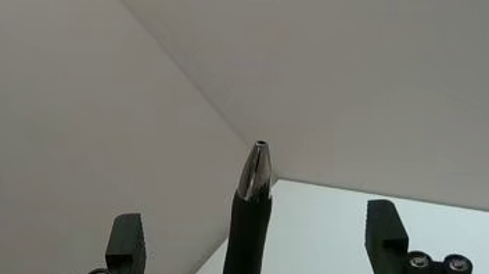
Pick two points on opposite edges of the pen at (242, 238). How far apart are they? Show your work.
Physical span ~ 1.1 cm
Opposite edges: (229, 236), (265, 242)
Span in pixels = sqrt((265 - 229)**2 + (242 - 236)**2) = 36 px
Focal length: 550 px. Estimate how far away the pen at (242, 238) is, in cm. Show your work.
Depth = focal length * physical span / span in pixels = 550 * 1.1 / 36 = 16.8 cm
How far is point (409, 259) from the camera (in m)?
0.153
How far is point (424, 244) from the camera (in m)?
0.535
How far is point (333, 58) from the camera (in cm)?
51.0
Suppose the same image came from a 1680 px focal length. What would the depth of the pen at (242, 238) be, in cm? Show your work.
Depth = focal length * physical span / span in pixels = 1680 * 1.1 / 36 = 51.3 cm
